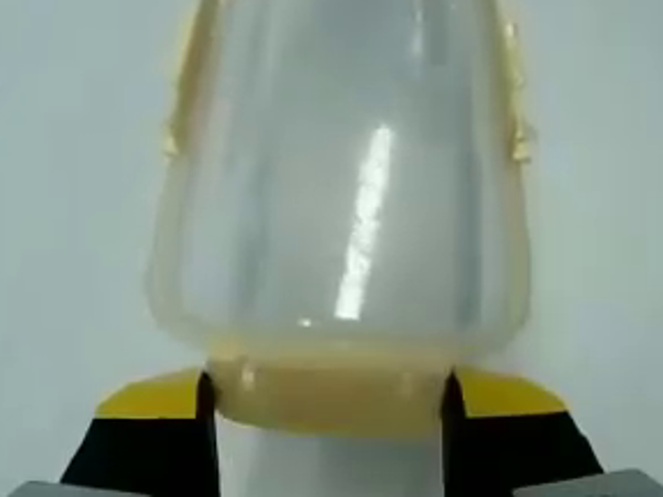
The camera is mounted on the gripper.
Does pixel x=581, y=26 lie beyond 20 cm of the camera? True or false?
True.
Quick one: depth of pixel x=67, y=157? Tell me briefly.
Somewhere near 27.1 cm.
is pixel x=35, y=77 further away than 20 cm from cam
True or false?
True.
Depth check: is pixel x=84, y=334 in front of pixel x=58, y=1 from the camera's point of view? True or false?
True.
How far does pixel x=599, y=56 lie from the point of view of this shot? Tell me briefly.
Roughly 23.6 cm.
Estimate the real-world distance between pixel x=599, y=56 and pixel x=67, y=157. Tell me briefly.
Best guess: 32.9 cm.
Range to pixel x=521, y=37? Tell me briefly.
Depth: 24.7 cm.
